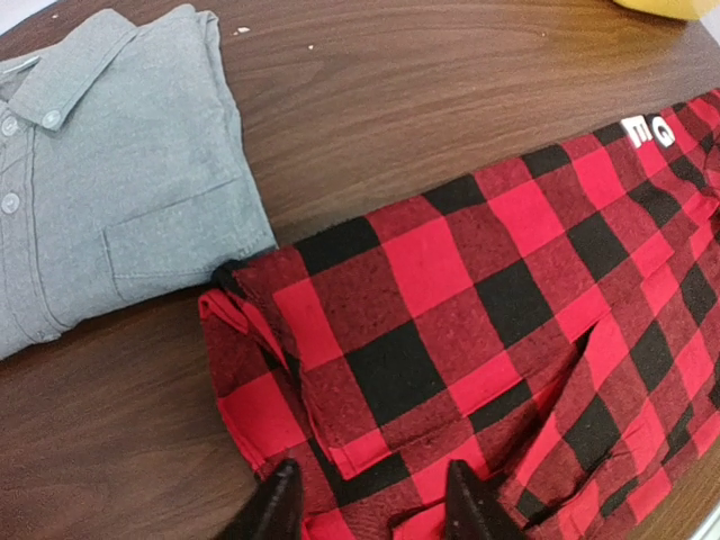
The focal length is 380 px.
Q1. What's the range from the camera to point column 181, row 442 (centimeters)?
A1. 16.8 cm.

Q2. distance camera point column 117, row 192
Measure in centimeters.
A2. 15.3 cm.

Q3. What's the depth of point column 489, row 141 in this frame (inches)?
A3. 9.0 in.

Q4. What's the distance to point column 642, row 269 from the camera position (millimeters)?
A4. 214 mm.

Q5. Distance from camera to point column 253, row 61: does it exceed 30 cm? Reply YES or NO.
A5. NO.

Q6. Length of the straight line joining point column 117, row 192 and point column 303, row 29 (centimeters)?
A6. 17.5 cm.

